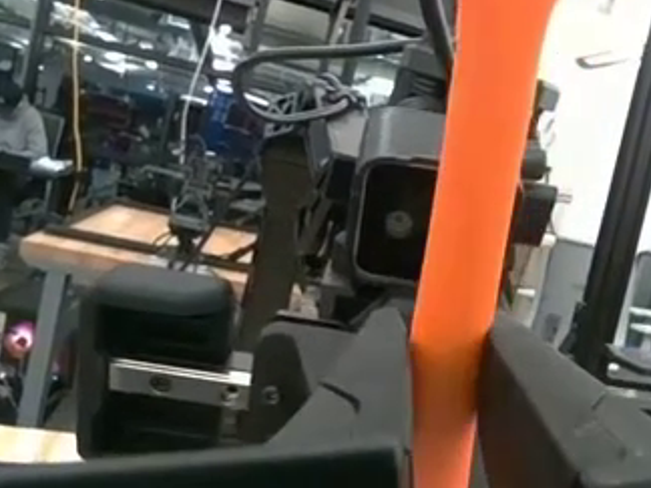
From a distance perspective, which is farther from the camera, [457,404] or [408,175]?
[408,175]

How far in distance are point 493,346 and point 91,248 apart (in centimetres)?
199.6

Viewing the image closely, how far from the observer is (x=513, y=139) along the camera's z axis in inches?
3.32

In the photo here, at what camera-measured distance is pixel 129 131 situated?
14.663 feet

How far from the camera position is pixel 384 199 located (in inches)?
7.46

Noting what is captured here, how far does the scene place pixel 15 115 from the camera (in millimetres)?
4305

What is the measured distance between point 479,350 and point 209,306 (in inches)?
4.61

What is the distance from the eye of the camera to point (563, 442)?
6.2cm

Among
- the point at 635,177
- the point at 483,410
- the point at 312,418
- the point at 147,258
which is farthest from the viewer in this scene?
the point at 147,258

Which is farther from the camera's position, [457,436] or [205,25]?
[205,25]

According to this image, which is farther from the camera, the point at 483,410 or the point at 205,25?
the point at 205,25

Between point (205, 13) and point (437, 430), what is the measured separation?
4733 millimetres

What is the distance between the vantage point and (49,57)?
4452 millimetres

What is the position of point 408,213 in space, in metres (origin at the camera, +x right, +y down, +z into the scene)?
(0.025, -0.009, 0.190)

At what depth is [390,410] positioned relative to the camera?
0.230ft

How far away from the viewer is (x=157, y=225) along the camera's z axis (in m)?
2.513

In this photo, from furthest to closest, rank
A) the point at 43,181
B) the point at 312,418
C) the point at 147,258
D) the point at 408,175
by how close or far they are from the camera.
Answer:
the point at 43,181 → the point at 147,258 → the point at 408,175 → the point at 312,418

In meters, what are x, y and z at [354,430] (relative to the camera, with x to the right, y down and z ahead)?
(0.003, 0.019, 0.066)

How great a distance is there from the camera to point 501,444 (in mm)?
81

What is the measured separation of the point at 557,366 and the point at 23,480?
0.203 feet

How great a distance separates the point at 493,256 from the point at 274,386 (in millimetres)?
101

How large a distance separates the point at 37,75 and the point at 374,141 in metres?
4.781

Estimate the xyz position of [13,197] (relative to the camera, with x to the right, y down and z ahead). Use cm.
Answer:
(-196.7, -29.6, 437.2)
